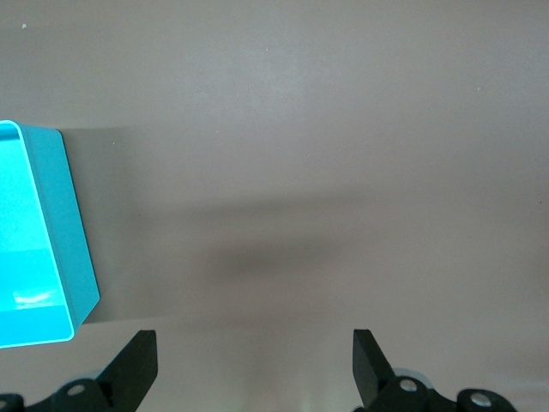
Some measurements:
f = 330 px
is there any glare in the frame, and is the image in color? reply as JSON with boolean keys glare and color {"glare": true, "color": true}
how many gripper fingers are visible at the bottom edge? Two gripper fingers are visible.
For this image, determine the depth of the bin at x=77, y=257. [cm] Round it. 52
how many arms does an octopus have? An octopus has eight arms.
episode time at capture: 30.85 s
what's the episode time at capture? 30.85 s
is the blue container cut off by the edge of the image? Yes, it's cut off by the left edge.
